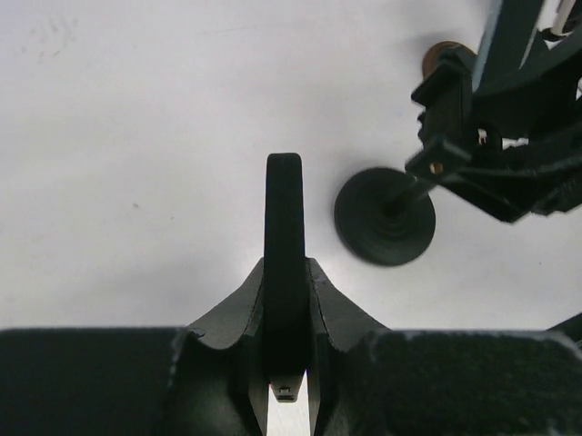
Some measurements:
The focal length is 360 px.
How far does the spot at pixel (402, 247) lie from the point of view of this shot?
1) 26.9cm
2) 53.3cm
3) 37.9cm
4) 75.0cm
3
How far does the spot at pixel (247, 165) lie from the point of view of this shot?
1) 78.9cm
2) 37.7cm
2
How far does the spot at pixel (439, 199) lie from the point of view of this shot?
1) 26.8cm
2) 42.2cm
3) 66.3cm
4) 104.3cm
2
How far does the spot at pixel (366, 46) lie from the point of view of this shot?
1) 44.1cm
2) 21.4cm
1
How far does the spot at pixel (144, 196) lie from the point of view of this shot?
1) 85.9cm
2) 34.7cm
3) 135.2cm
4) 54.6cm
2
